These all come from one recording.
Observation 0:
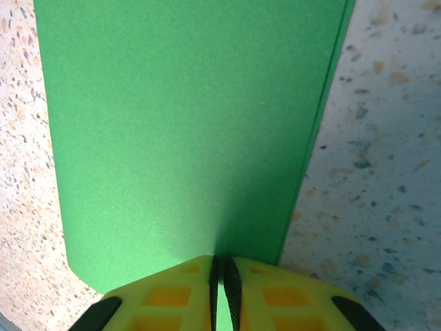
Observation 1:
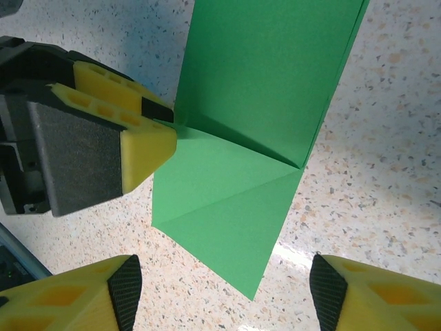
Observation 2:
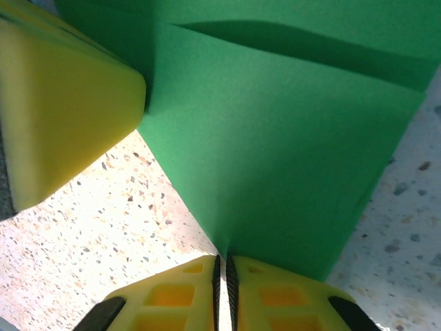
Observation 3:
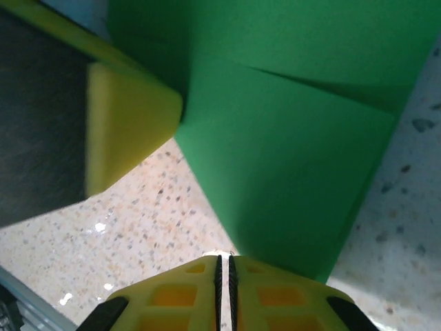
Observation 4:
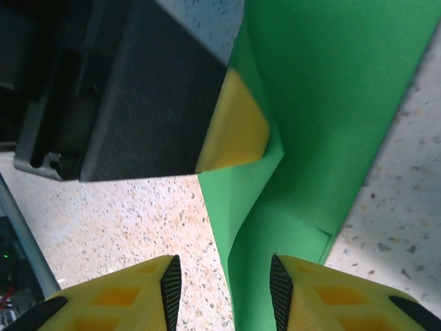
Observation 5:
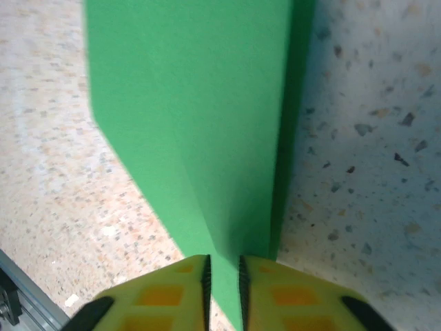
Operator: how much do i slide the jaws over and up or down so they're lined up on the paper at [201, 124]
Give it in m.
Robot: 0.01 to the left and 0.04 up
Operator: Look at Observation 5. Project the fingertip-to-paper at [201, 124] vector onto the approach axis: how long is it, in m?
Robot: 0.03
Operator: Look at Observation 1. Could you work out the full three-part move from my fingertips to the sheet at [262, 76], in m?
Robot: 0.02 to the right, 0.05 up and 0.09 forward
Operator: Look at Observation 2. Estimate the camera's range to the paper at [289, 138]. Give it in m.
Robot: 0.07
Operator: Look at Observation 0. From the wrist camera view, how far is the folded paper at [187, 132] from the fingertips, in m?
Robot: 0.05
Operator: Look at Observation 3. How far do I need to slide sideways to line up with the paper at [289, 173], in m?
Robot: 0.02 to the right
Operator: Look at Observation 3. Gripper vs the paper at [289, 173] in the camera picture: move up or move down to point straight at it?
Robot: up
